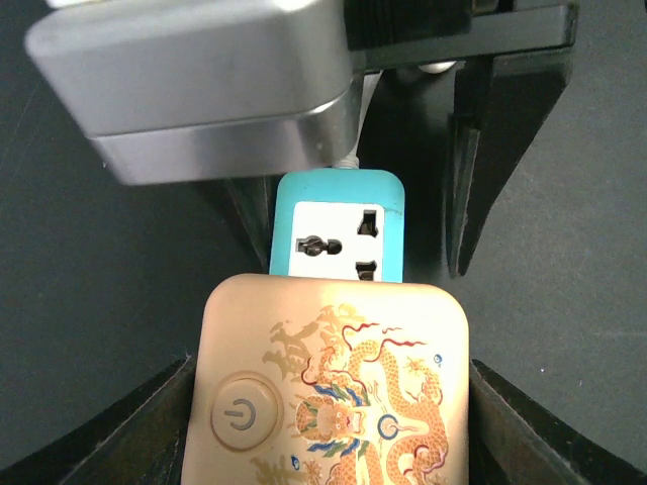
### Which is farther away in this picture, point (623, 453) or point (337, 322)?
point (623, 453)

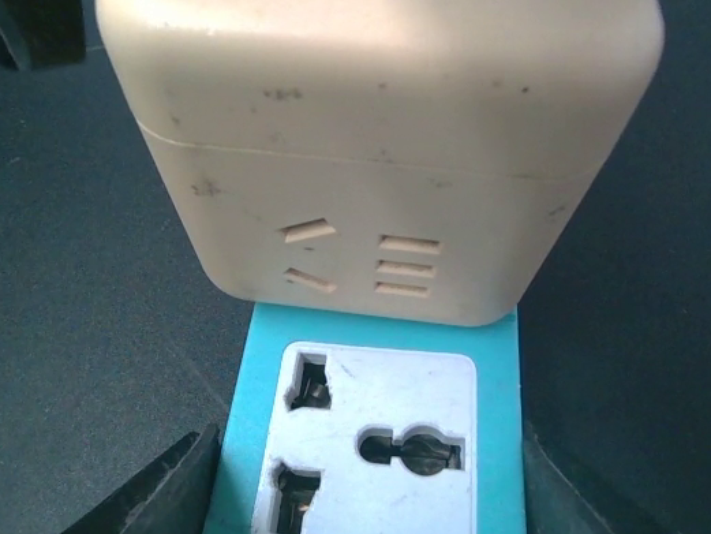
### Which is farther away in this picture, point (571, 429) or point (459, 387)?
point (571, 429)

